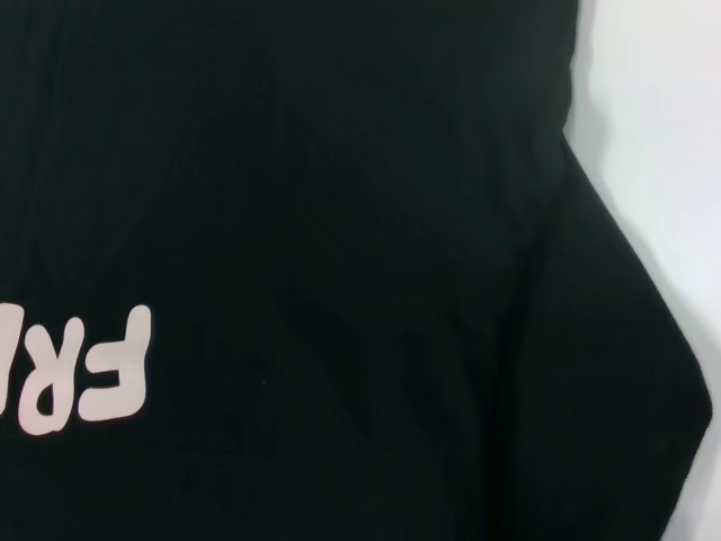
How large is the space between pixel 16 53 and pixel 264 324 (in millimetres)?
250

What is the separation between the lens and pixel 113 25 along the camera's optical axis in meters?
0.362

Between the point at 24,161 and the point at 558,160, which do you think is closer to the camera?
the point at 558,160

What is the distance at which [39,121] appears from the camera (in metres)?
0.362

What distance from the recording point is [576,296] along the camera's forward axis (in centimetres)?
21.7

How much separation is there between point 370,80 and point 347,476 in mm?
156

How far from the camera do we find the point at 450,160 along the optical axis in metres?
0.251

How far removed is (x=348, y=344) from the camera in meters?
0.244

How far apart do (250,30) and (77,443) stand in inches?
7.73

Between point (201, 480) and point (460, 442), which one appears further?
point (201, 480)

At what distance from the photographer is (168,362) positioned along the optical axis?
0.903 feet

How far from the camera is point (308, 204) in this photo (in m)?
0.272

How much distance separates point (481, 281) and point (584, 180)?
0.049 m

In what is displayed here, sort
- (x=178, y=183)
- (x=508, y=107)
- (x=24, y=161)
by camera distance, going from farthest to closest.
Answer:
1. (x=24, y=161)
2. (x=178, y=183)
3. (x=508, y=107)

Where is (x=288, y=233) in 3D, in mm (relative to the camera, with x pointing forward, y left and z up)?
(271, 31, 15)

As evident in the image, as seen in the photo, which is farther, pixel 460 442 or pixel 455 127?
pixel 455 127

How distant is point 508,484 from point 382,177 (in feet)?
0.394

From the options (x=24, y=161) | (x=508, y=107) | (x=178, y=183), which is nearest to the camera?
(x=508, y=107)

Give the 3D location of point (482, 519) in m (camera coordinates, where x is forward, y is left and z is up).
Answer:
(0.207, -0.035, -0.074)

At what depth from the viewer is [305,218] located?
0.887ft

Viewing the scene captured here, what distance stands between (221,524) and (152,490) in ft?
0.112

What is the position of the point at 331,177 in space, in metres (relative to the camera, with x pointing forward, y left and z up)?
(0.272, 0.014, 0.038)

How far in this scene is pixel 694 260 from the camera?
20.9 centimetres
